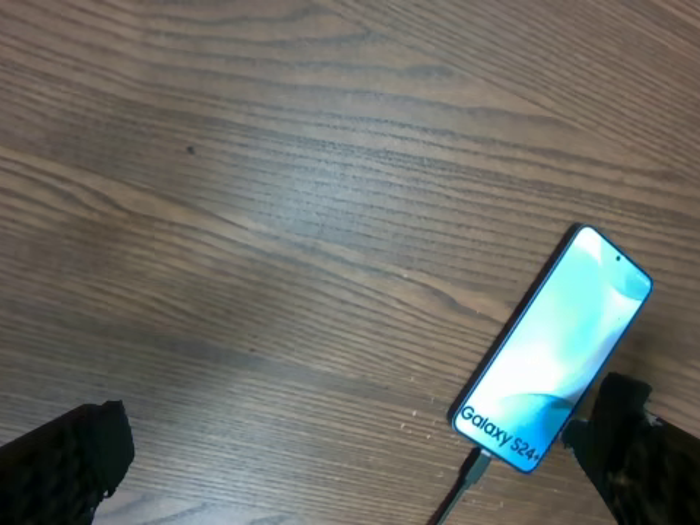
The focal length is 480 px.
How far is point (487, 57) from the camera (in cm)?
27.9
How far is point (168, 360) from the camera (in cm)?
25.5
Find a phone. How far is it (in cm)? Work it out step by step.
Pixel: (518, 401)
Opposite edges: (486, 450), (618, 249)
Size in the image = √((618 - 486)² + (450 - 249)²) = 240 px
True size ≈ 15.6 cm
Depth = focal length · true size / size in the image = 480 · 15.6 / 240 = 31.2 cm
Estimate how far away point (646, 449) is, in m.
0.084
